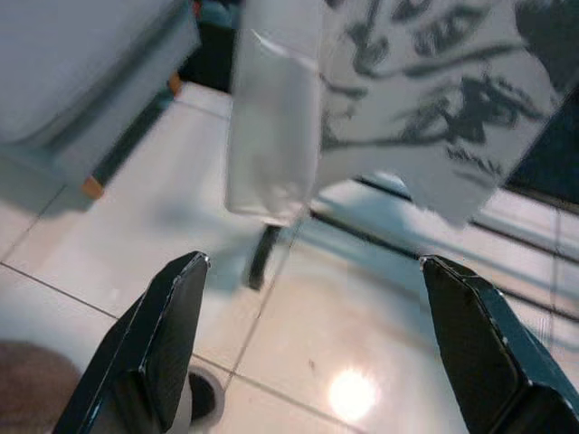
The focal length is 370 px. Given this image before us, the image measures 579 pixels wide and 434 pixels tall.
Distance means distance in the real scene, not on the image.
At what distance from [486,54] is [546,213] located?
687 millimetres

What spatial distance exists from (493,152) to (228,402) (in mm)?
593

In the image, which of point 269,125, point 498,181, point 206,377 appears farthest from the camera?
point 206,377

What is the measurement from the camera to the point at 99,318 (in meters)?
0.74

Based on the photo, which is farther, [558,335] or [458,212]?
[558,335]

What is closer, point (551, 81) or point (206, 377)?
point (551, 81)

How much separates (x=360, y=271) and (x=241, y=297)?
0.26m

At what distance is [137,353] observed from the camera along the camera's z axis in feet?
0.22

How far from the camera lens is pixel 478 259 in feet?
2.63

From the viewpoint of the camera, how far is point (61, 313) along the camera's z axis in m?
0.74

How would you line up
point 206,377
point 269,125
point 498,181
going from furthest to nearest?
point 206,377 > point 498,181 > point 269,125

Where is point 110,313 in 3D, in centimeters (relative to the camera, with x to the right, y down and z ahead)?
(-35.9, 19.5, 74.1)

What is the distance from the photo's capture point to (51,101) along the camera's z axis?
22.67 inches

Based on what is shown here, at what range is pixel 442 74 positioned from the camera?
1.205 feet

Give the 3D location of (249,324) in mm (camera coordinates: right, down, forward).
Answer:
(-79, 214, 733)

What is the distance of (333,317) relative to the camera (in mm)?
744

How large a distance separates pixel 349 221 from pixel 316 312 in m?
0.22

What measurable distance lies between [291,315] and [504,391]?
69.3cm

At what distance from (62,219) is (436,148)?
79.5 cm

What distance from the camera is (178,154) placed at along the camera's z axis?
913 millimetres

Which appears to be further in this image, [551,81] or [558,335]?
[558,335]

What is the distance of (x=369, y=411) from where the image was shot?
0.66 m

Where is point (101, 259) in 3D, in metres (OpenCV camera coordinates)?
(-0.403, 0.092, 0.793)
